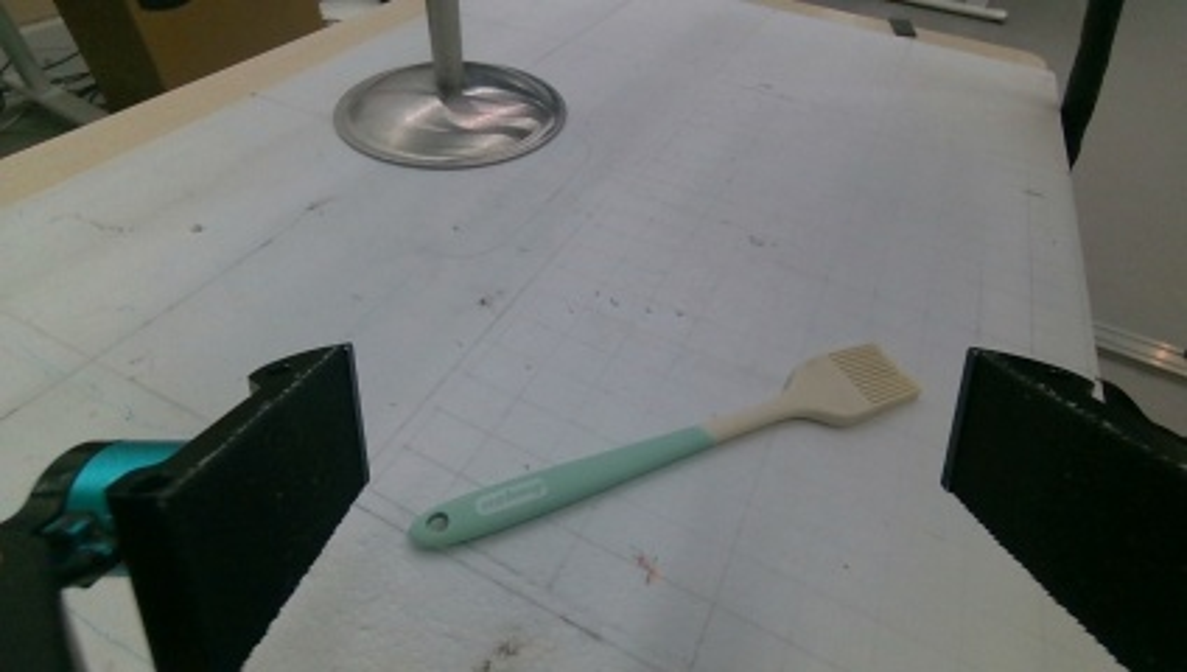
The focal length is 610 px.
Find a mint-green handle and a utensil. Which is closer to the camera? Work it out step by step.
Mint-green handle: at (482, 511), depth ~ 19.8 cm
Utensil: at (846, 385), depth ~ 24.8 cm
Comparison: 19.8 < 24.8
Answer: mint-green handle
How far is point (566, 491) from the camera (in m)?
0.207
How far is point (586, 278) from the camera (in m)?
0.292
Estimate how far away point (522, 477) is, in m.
0.208
